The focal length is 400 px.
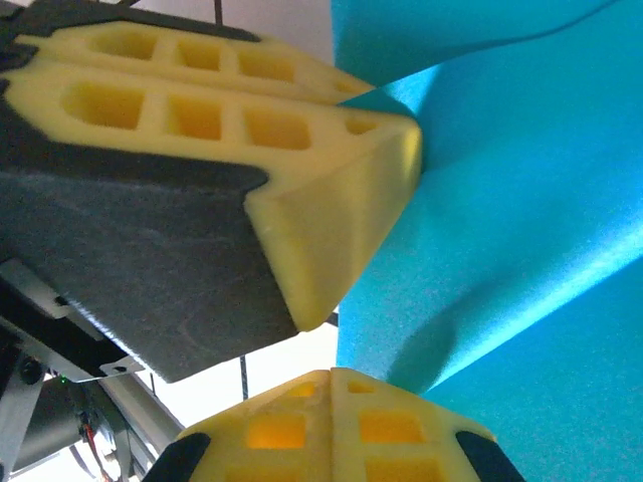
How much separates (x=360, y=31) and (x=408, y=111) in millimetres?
23

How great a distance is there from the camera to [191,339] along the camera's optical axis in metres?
0.069

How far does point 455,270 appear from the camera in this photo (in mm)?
79

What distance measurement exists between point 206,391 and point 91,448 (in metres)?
0.252

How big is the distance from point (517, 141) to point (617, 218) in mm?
19

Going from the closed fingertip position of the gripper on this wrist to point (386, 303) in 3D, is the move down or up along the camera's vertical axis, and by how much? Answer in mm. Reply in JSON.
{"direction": "up", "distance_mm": 21}

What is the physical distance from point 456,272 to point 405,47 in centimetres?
4.5

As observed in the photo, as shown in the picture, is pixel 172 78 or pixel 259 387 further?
pixel 259 387

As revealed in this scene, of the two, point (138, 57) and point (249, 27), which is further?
point (249, 27)

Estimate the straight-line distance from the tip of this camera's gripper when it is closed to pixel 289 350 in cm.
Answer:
3.5

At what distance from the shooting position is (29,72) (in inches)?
2.19

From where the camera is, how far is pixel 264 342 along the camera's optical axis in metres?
0.075

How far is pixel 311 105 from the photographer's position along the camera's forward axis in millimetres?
66

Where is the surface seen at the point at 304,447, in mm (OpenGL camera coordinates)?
(-2, -31, -60)

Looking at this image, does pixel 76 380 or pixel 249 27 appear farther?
pixel 249 27

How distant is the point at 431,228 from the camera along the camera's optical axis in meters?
0.080

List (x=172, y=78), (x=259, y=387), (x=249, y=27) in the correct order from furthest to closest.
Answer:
1. (x=259, y=387)
2. (x=249, y=27)
3. (x=172, y=78)

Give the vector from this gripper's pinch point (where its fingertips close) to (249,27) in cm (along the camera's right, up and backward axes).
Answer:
(-2.2, 9.4, -1.6)

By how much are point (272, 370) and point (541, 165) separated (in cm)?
10.4

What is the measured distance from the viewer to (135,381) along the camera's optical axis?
0.289 m

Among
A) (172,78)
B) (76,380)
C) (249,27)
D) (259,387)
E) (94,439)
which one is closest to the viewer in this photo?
(172,78)

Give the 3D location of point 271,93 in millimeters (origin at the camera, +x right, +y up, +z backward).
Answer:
(-8, 25, -66)

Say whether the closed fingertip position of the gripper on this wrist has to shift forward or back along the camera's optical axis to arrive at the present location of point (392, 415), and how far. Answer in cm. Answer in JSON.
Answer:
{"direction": "back", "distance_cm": 2.3}

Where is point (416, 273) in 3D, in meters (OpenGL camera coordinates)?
(0.020, -0.006, -0.085)

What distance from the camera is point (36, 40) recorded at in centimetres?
6.2

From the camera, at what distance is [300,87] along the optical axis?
0.229ft
